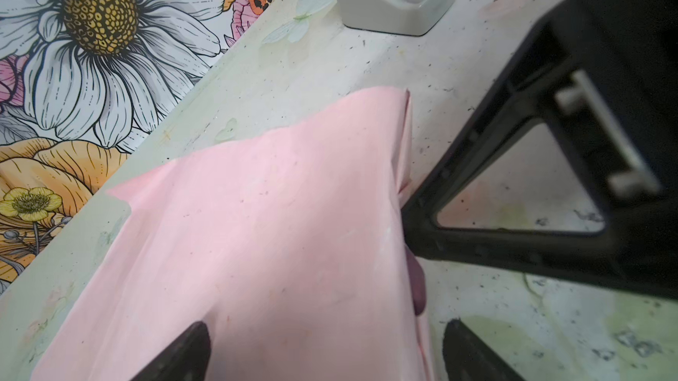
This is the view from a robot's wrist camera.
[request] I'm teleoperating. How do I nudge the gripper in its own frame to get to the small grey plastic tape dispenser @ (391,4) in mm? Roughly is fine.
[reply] right by 62, then up by 124, then forward by 222
